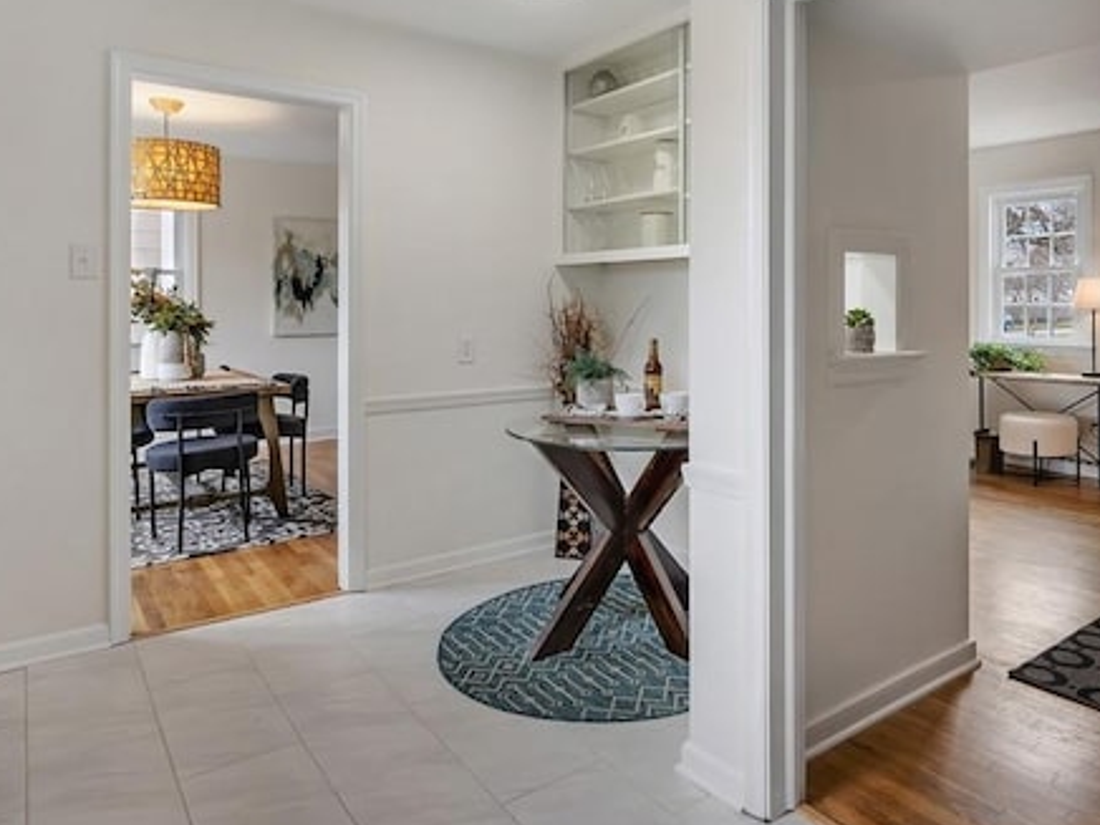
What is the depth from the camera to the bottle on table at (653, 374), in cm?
348.4
